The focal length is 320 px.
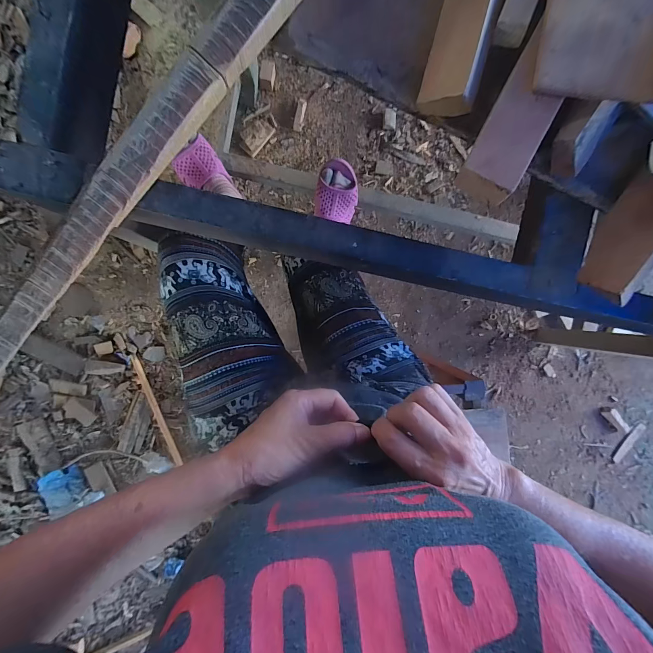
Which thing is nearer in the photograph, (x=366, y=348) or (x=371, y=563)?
(x=371, y=563)

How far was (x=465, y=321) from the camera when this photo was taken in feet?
3.403

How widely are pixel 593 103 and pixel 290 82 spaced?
36.57 inches

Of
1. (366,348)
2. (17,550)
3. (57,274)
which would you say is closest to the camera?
(17,550)

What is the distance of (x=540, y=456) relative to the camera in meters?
1.085

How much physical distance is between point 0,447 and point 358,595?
52.77 inches

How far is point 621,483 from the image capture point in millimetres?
1113

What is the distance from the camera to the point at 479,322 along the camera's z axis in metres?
1.040

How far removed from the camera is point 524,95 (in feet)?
0.903

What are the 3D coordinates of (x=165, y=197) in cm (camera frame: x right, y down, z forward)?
(-15.9, -12.8, 31.7)

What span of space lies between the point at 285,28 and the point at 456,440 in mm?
399

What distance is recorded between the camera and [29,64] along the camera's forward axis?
303 mm

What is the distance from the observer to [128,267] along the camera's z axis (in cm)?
97.1

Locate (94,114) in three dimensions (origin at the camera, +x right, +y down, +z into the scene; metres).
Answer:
(-0.256, -0.234, 0.355)

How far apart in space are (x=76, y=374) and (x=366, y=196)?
102.2cm

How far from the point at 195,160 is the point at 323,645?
84.3 centimetres

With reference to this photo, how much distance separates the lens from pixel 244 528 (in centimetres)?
17.5

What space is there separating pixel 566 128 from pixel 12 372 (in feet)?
4.503

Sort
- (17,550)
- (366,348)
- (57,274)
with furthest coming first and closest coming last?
(366,348) → (57,274) → (17,550)

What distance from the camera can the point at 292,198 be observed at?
97.1cm

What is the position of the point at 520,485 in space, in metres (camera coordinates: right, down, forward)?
(0.160, 0.131, 0.265)

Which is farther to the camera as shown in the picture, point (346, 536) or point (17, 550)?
point (17, 550)

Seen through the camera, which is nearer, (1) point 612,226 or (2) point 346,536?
(2) point 346,536
